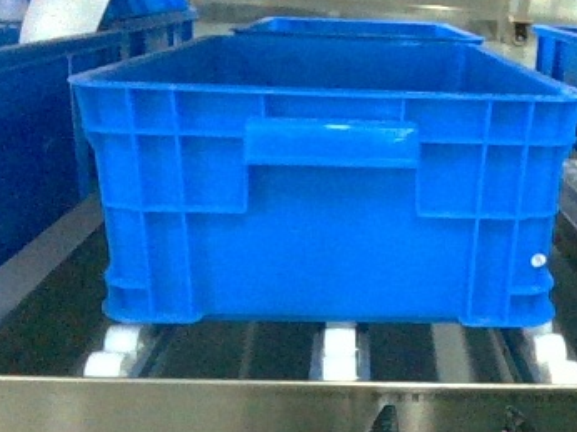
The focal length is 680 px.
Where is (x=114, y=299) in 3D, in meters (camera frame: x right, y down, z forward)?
(-0.115, 0.057, 0.473)

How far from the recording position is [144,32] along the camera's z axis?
0.878 metres

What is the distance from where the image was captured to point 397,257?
451mm

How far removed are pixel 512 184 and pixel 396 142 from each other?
88 mm

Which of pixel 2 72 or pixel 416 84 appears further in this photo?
pixel 416 84

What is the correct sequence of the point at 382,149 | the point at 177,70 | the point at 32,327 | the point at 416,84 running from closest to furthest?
the point at 382,149, the point at 32,327, the point at 177,70, the point at 416,84

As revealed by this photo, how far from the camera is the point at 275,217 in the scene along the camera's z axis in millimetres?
448

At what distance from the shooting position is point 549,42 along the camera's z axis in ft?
3.693

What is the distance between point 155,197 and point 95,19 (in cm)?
39.4

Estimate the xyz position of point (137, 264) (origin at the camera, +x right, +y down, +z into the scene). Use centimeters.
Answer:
(-9.7, 3.3, 46.5)

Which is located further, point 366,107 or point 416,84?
point 416,84

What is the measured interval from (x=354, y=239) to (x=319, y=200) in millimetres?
36

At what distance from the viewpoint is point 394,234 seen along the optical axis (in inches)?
17.48

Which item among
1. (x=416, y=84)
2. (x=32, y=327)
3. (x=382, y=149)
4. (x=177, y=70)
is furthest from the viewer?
(x=416, y=84)

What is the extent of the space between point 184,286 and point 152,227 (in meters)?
0.047

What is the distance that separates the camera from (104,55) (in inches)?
29.85

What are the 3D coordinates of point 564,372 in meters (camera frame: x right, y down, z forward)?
(0.179, 0.102, 0.413)

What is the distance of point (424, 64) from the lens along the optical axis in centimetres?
83.0

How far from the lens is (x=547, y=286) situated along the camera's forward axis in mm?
444

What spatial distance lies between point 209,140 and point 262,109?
0.130 ft

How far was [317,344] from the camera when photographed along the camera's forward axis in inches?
18.43

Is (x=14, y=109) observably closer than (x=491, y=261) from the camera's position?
No

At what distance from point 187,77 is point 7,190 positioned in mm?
217
